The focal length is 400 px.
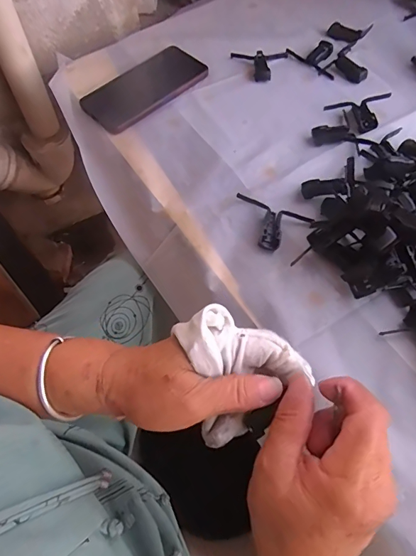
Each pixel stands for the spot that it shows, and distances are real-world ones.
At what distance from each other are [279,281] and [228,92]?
0.29 m

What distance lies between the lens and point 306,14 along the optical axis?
59.5cm

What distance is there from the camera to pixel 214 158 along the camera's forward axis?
1.524 feet

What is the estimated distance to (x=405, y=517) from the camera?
29.4 cm

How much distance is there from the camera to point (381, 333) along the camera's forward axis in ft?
1.19

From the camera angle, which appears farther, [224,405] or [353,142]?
[353,142]

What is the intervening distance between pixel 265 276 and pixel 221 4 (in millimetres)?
474

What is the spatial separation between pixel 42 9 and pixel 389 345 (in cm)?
62.5

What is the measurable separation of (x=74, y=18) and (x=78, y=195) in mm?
392

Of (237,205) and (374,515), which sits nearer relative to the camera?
(374,515)

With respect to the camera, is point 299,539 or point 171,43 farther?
point 171,43

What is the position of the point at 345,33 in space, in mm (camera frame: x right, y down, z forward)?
(195, -347, 568)

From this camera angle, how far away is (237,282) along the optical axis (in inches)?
15.51

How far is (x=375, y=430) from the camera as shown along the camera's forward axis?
203mm

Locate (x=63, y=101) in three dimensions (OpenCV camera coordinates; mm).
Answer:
(-186, -227, 515)

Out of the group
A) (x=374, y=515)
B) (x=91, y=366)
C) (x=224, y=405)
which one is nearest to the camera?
(x=374, y=515)

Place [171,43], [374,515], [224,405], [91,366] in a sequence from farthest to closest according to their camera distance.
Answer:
[171,43] > [91,366] > [224,405] > [374,515]

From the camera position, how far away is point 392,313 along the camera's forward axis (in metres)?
0.37

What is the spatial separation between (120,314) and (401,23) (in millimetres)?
578

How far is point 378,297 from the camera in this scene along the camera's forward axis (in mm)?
382

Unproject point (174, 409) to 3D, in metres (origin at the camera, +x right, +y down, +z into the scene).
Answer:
(-0.019, 0.077, 0.235)

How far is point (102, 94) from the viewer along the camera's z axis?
1.700ft

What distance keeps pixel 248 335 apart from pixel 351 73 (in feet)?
1.46
